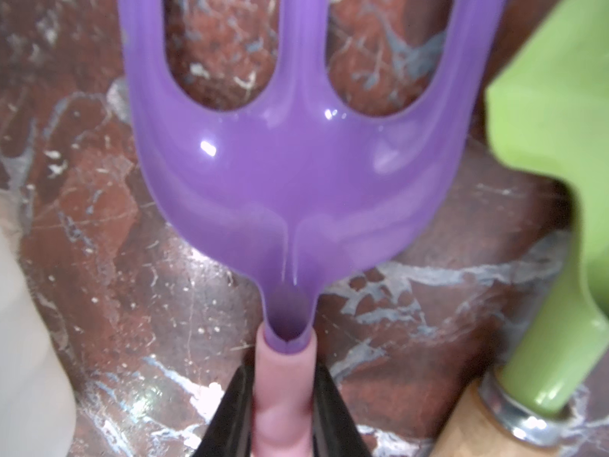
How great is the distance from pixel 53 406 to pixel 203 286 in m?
0.06

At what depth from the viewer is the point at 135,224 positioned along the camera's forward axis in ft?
0.23

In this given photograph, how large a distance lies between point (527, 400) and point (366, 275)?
0.178ft

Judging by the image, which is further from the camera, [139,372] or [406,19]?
[139,372]

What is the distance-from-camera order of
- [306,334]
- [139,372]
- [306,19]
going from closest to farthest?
1. [306,19]
2. [306,334]
3. [139,372]

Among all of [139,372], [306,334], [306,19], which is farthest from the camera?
[139,372]

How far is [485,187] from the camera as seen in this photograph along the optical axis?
68 mm

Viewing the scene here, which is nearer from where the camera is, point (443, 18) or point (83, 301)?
point (443, 18)

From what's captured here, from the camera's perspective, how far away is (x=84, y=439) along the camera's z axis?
0.379 ft

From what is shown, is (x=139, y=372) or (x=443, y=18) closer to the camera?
(x=443, y=18)

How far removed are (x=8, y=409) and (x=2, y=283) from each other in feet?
0.10

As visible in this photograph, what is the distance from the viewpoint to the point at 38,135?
0.193ft

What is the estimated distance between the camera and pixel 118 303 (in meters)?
0.08

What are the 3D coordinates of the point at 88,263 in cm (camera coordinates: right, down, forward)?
(-6.8, 1.0, 7.4)

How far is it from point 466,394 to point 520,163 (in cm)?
7.3

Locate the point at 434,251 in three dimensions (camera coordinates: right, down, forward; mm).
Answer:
(36, 6, 75)

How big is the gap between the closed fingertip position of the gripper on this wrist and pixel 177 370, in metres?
0.04

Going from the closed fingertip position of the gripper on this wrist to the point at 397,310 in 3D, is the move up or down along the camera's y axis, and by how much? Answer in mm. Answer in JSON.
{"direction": "up", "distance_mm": 27}

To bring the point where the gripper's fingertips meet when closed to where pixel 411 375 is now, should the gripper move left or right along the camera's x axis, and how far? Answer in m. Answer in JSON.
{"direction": "right", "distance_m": 0.047}

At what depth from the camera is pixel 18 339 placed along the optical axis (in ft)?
0.21

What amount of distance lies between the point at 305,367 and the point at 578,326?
0.224 ft

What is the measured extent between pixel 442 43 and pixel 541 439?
9.8 centimetres

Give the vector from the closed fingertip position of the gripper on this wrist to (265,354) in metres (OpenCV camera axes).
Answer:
(-0.002, -0.017, -0.021)

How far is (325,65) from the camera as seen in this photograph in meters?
0.06

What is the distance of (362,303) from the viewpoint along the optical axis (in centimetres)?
8.3

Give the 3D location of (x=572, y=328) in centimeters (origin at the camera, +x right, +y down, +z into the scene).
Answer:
(6.5, 2.3, 7.0)

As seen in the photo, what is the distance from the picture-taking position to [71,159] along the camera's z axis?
0.202ft
